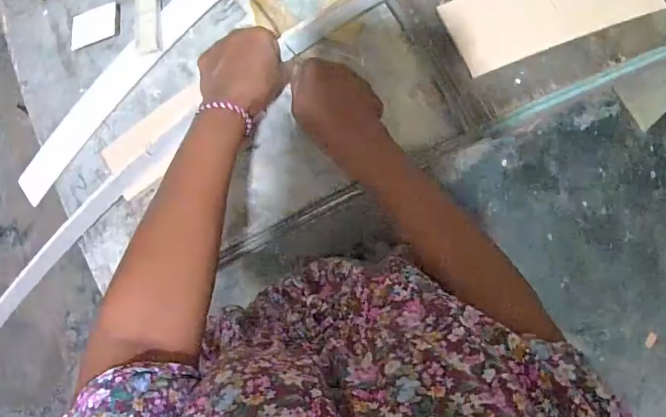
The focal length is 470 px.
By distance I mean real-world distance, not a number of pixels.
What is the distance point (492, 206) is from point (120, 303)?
1.205m

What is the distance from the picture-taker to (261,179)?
18.92 inches

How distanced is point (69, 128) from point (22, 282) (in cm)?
19.3

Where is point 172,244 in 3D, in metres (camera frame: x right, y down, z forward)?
(-0.096, 0.020, 0.269)

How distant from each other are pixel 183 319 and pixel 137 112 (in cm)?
32.6

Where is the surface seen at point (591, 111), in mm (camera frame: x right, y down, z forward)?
(833, -345, 1338)

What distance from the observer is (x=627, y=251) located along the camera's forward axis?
128.4cm

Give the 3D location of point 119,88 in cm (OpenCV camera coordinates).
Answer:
(-24.2, -14.8, 49.3)

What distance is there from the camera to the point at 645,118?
4.319 feet

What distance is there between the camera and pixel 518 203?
1299 mm

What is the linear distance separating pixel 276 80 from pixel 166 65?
0.596 feet

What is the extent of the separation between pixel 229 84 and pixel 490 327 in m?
0.269

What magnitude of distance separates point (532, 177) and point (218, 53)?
1.151m

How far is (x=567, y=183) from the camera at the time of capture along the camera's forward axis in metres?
1.293

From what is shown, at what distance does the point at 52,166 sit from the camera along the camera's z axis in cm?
50.1

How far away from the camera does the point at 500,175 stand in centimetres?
130.5

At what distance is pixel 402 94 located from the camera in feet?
1.536

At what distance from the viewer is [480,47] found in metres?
0.402
